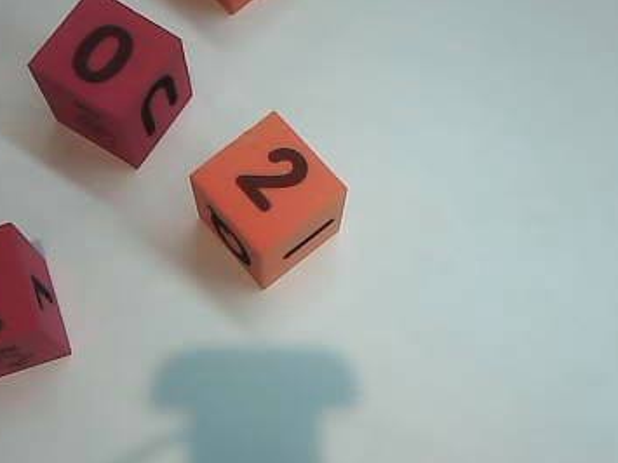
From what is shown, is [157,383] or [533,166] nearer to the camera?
[157,383]

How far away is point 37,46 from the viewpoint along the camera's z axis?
43.2 cm

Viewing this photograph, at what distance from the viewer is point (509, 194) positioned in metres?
0.41

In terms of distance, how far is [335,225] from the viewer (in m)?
0.39

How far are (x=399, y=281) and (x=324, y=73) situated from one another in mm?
122

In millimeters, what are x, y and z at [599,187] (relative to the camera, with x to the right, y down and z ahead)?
(152, -23, 416)

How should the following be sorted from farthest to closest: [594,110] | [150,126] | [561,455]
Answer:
[594,110] > [150,126] > [561,455]

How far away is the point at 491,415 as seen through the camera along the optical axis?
37.1 centimetres

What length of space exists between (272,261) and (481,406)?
0.400 ft

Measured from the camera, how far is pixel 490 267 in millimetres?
398

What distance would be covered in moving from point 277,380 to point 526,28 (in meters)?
0.24

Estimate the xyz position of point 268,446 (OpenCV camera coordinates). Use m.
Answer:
(-0.019, 0.100, 0.362)

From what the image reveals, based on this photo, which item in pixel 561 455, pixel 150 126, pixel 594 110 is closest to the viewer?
pixel 561 455

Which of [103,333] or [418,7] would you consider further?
[418,7]

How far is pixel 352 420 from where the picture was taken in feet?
1.21

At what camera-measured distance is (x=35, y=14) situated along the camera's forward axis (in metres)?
0.44

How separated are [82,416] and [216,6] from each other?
0.23 m

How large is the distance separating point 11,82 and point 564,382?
320 mm

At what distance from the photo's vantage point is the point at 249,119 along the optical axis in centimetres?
42.2

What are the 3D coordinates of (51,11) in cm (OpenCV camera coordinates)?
(-13.8, -11.7, 43.9)

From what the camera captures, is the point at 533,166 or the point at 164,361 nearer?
the point at 164,361

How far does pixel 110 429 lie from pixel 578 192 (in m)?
0.26

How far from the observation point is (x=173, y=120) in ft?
1.38
